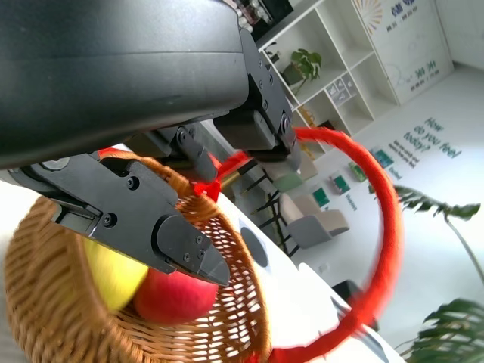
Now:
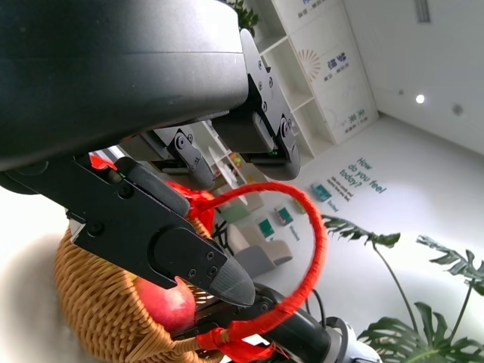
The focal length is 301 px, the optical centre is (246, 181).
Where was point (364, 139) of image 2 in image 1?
[434, 96]
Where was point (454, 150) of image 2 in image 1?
out of view
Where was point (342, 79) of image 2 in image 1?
[409, 27]
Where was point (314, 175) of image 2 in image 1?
[373, 140]
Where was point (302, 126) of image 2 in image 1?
[360, 86]
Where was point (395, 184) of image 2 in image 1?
[471, 147]
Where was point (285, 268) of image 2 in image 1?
[341, 240]
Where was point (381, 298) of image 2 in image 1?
[451, 274]
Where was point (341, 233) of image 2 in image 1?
[406, 203]
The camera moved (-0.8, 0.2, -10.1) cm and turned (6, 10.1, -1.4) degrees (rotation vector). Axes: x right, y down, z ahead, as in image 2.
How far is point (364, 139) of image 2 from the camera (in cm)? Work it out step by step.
In image 1: (434, 96)
Lens distortion: small
With the camera's turn undone = (434, 96) rotated by (-6, -10.1, 1.4) degrees = (365, 138)
Disparity in x = 365 - 364 = 1 px, too small to triangulate
Estimated depth: about 391.1 cm
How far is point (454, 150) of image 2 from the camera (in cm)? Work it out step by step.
In image 1: out of view, so can't triangulate
Estimated depth: about 311.5 cm
